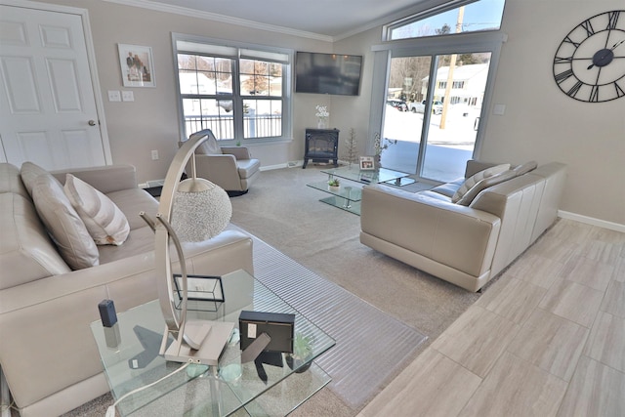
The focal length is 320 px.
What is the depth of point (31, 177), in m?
1.788
